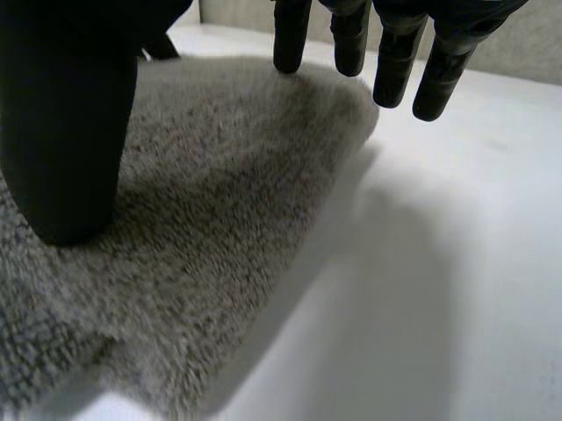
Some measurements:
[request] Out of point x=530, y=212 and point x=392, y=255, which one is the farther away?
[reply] Point x=530, y=212.
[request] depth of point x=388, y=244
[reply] 0.235 m.
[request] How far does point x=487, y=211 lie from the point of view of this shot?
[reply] 0.265 m.
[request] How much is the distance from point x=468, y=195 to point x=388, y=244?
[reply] 0.100 m.
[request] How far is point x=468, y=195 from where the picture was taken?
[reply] 0.282 m.
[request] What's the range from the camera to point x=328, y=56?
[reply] 0.613 m.
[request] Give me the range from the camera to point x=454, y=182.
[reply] 0.295 m.
